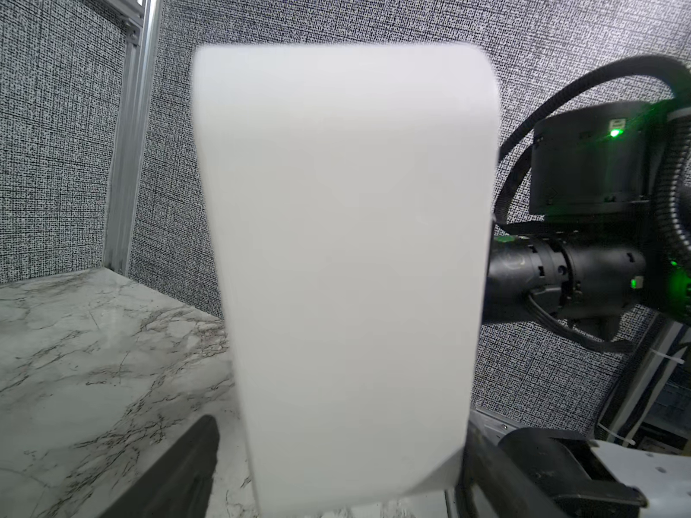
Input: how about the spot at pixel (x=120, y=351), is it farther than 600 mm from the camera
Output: no
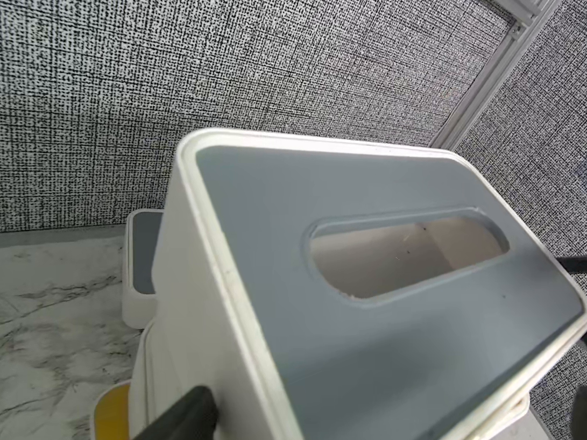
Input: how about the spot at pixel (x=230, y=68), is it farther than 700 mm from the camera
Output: no
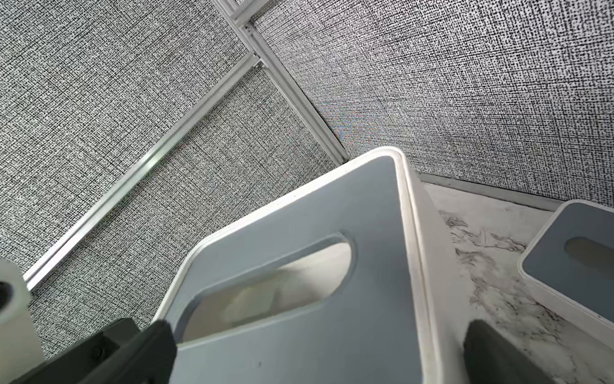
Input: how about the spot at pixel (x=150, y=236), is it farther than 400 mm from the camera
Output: yes
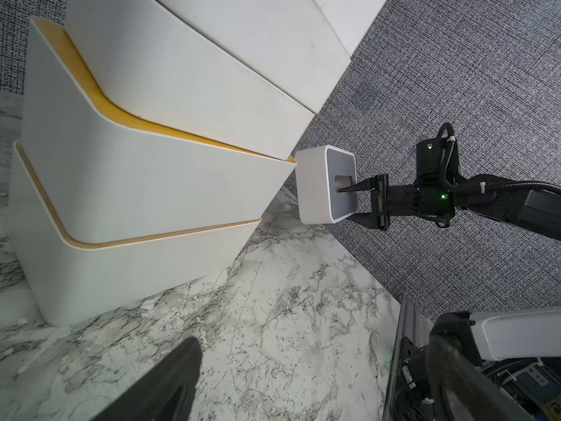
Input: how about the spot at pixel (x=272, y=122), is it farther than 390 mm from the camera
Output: no
